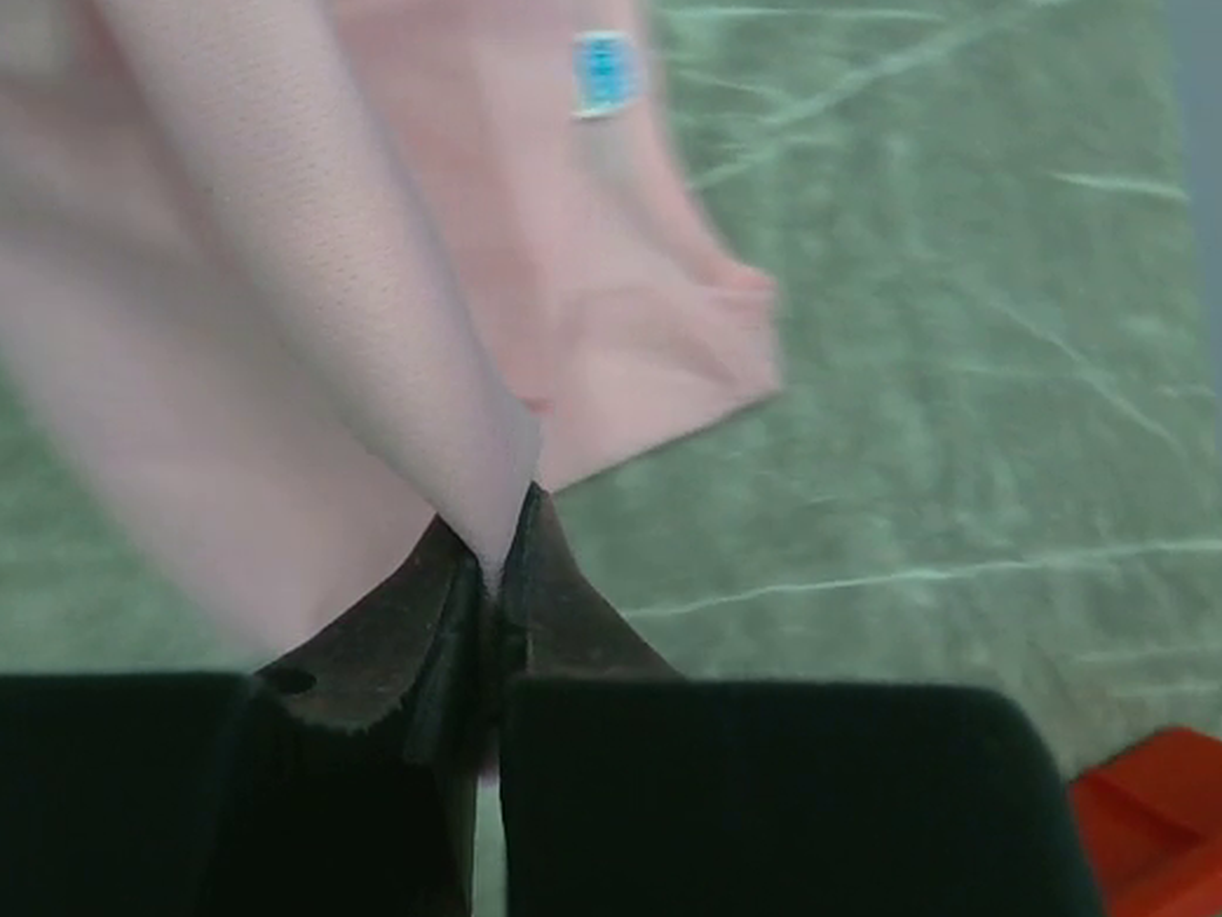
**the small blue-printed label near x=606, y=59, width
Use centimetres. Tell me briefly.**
The span of the small blue-printed label near x=606, y=59 from edge to edge is 2.0 centimetres.

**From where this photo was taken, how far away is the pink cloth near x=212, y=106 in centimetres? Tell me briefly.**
The pink cloth near x=212, y=106 lies at roughly 12.8 centimetres from the camera.

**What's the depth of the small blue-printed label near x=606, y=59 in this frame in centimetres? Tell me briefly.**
In camera coordinates, the small blue-printed label near x=606, y=59 has a depth of 28.6 centimetres.

